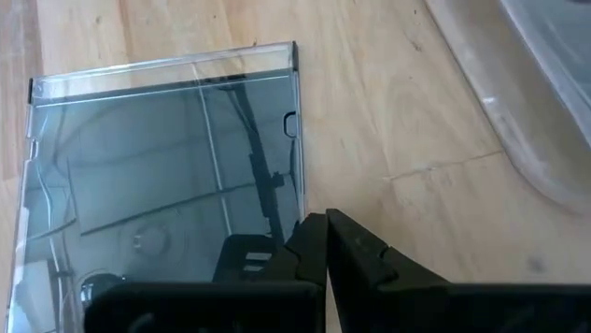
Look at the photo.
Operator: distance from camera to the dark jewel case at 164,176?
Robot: Roughly 12.7 centimetres.
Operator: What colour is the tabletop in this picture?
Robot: Light wood brown
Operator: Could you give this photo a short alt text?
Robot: A shiny, reflective flat case lies on a wooden table near a clear plastic container, with a black gripper in the foreground.
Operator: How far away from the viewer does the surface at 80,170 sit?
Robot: Roughly 13.2 centimetres.
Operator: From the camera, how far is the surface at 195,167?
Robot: Roughly 12.6 centimetres.
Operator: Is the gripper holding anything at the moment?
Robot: It doesn't appear to be holding anything
